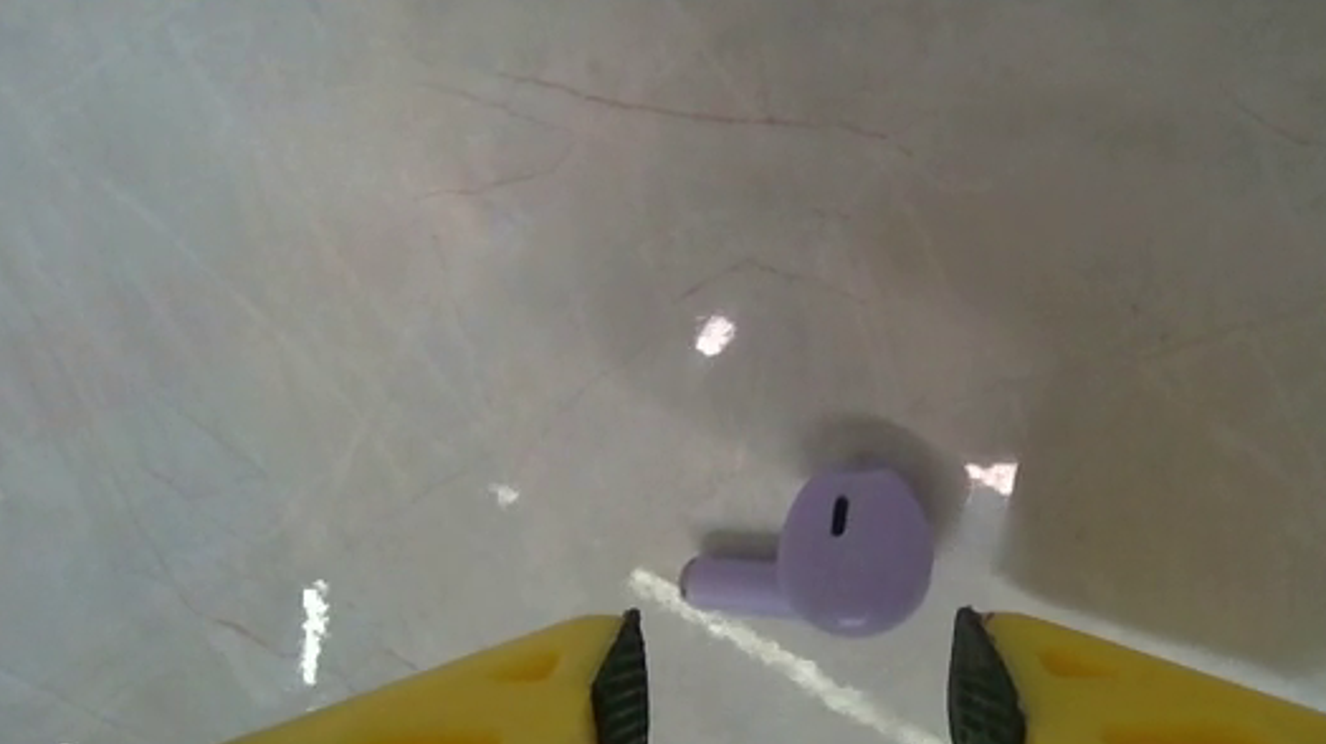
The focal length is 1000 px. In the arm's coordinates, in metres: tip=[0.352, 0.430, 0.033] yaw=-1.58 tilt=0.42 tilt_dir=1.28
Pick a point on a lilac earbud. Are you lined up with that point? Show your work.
Lilac earbud: pixel (851, 570)
Spot straight below the gripper: (827, 612)
Offset right in the picture ≈ 0.002 m
Offset up in the picture ≈ 0.004 m
Picture right, in the arm's axes = (cos(yaw), sin(yaw)) = (cos(-1.58), sin(-1.58)) = (-0.009, -1.000)
Picture up, in the arm's axes = (-sin(yaw), cos(yaw)) = (1.000, -0.009)
Move = offset right × picture right + offset up × picture up = 0.002 × (-0.009, -1.000) + 0.004 × (1.000, -0.009) = (0.004, -0.002) m
Goal = tip + move = (0.352, 0.430) + (0.004, -0.002) = (0.356, 0.428) m
Length of the move = √(0.004² + (-0.002)²) = 0.004 m
Lined up (within 0.02 m)? 0.004 < 0.02, so yes
